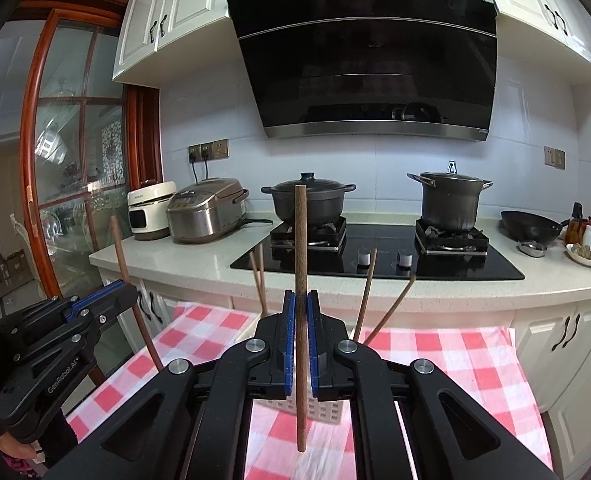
depth check: point (378, 100) beyond the basket @ (326, 410)?
Yep
Is the camera more than 2 metres away from point (220, 227)?
Nope
From this vantage point, how far off is point (387, 122)?
0.780 metres
How far is point (220, 227) from the basket @ (326, 410)?
0.748 metres
Give me the range from the camera to point (418, 318).
0.465 metres
